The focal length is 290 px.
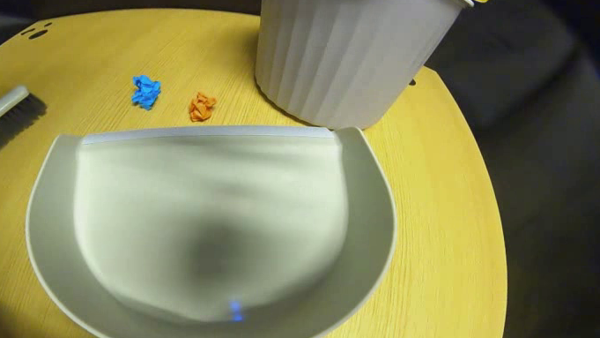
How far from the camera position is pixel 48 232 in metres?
0.10

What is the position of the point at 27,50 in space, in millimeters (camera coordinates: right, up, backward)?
(-520, 336, -336)

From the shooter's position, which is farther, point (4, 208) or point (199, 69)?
point (199, 69)

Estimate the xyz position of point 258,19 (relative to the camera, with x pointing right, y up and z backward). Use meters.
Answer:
(-0.059, 0.371, -0.535)

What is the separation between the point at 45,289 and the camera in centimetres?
7.2

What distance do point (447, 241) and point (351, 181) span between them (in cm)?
18.0

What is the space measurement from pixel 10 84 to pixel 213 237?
0.50 m

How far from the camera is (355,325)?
196 millimetres

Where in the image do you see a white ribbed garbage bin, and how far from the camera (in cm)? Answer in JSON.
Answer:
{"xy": [346, 33], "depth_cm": 21.8}

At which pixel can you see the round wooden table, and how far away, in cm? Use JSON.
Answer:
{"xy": [443, 261], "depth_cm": 26.0}

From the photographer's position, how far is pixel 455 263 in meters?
0.26

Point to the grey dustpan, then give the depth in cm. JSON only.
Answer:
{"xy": [214, 226], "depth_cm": 16.0}

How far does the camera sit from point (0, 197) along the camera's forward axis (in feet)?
0.55

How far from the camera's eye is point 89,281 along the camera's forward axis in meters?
0.11

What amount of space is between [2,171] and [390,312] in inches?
17.44

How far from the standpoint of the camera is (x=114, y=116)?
0.27 metres

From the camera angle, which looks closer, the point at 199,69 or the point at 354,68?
the point at 354,68

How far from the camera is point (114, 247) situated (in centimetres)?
13.4

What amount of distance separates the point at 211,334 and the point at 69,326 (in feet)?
0.47

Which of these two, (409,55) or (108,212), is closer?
(108,212)
